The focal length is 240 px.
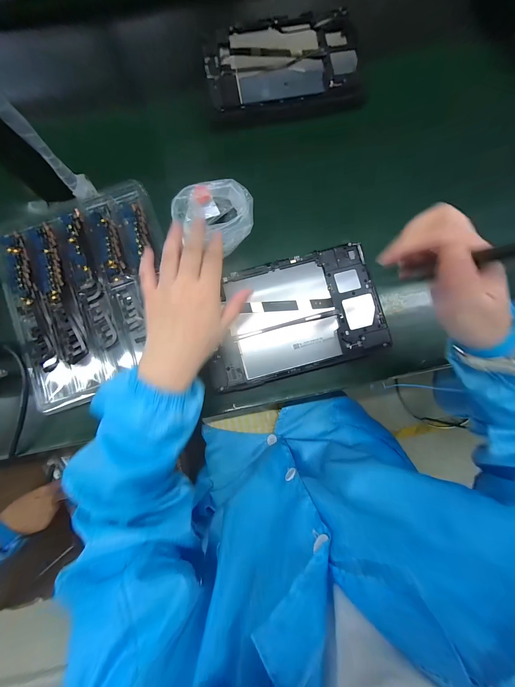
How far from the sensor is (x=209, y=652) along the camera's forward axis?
0.556 ft

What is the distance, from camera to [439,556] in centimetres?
18.6

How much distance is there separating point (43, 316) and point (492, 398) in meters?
0.538

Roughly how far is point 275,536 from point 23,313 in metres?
0.430

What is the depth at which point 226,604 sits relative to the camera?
0.197m

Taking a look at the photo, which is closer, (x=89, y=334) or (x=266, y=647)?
(x=266, y=647)

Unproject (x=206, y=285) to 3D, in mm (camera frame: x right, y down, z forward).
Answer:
(-49, -55, 232)

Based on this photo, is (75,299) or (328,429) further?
(328,429)

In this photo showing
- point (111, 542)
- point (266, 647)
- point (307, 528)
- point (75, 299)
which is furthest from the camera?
point (75, 299)

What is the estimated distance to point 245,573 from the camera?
22.3 cm

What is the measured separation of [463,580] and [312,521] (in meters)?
0.126

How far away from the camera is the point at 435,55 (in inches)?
17.33

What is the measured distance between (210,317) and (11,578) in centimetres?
71.7

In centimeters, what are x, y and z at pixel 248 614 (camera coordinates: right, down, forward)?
(-0.7, 22.6, 20.1)

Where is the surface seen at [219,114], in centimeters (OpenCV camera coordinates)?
(-5.8, -35.1, 36.9)

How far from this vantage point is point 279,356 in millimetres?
320

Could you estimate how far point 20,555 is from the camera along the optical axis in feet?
1.646

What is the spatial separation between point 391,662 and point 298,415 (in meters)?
0.307

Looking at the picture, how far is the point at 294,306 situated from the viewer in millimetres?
325

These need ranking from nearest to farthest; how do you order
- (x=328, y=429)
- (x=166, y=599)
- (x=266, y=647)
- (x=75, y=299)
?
(x=266, y=647), (x=166, y=599), (x=75, y=299), (x=328, y=429)

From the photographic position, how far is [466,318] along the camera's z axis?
0.566 ft

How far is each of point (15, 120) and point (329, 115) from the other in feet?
1.274
